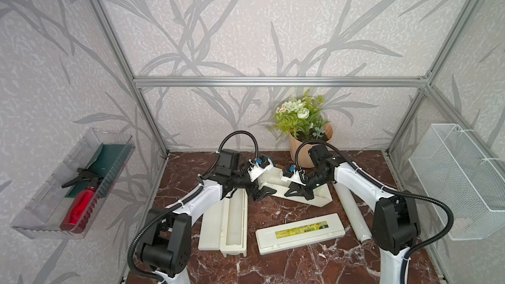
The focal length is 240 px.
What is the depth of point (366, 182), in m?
0.61
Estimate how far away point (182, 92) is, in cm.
101.2
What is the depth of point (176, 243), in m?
0.48
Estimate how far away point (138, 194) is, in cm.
103.8
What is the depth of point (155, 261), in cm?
49.1
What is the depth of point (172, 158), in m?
1.20
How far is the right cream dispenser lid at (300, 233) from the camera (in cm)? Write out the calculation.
Actual span ≈ 9.2 cm
Edges: (297, 221), (302, 245)
Span in pixels = √((302 − 297)² + (245 − 221)²) = 25 px
Depth = focal length × actual span ÷ span in pixels = 240 × 9.2 ÷ 25 = 88.3 cm
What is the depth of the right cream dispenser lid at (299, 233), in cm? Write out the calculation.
Actual span ≈ 34.4 cm
Edges: (256, 243), (342, 223)
Span in pixels = √((342 − 256)² + (243 − 223)²) = 88 px
Depth = focal length × actual span ÷ span in pixels = 240 × 34.4 ÷ 88 = 93.8 cm
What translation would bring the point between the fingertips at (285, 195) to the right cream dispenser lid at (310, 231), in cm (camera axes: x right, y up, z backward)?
10.0, -14.2, -2.5
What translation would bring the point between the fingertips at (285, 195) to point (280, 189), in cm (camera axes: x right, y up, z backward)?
-1.9, 2.2, 3.2
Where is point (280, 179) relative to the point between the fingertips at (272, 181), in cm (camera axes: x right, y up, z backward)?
2.7, 1.0, 7.9
